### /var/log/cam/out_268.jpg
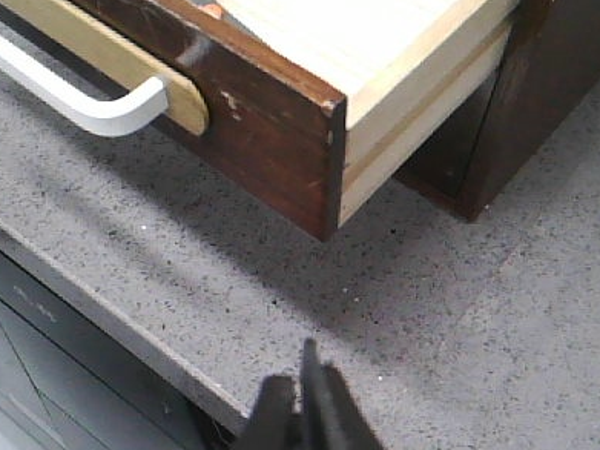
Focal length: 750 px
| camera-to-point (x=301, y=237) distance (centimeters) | 44 |
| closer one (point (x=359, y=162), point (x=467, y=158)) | point (x=359, y=162) |
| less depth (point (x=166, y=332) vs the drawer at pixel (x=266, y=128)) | drawer at pixel (x=266, y=128) |
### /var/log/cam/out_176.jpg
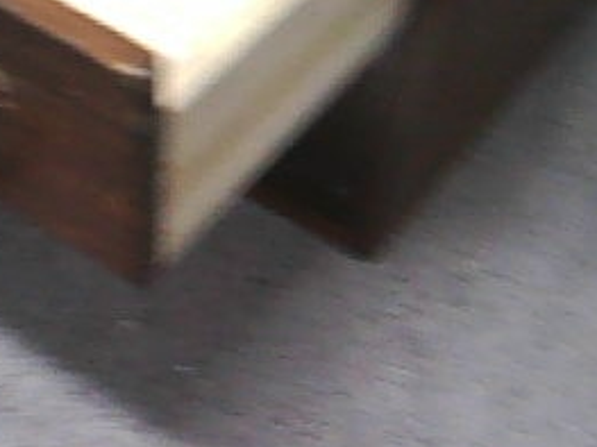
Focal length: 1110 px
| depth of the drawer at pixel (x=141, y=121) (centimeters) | 25 |
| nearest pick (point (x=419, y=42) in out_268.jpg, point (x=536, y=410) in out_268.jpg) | point (x=419, y=42) in out_268.jpg |
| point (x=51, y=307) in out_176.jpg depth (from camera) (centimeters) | 42 |
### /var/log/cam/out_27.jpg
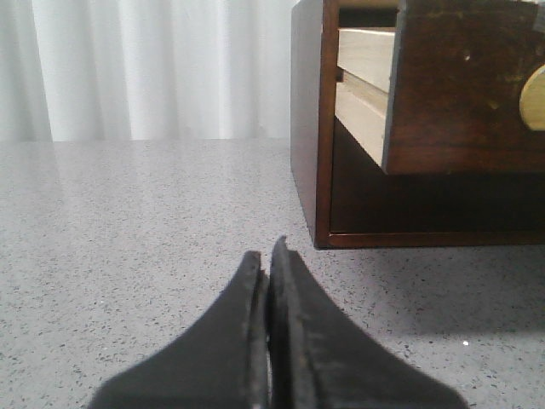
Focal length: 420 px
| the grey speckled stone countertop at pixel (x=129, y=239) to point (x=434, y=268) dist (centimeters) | 26 |
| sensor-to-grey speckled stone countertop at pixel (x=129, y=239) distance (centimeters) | 38 |
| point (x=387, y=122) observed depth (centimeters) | 19 |
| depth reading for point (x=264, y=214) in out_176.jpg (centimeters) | 46 |
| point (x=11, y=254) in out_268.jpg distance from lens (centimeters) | 46 |
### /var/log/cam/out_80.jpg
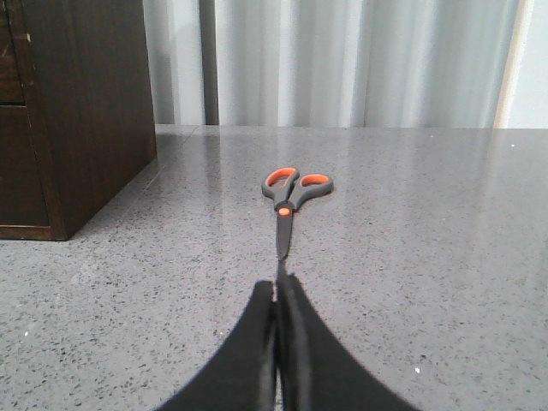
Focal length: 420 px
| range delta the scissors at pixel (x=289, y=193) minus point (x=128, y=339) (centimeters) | 21 |
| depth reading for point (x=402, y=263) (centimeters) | 33 |
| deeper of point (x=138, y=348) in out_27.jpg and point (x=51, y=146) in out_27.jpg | point (x=51, y=146) in out_27.jpg |
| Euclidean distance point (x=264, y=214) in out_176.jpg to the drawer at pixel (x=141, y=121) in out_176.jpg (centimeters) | 22 |
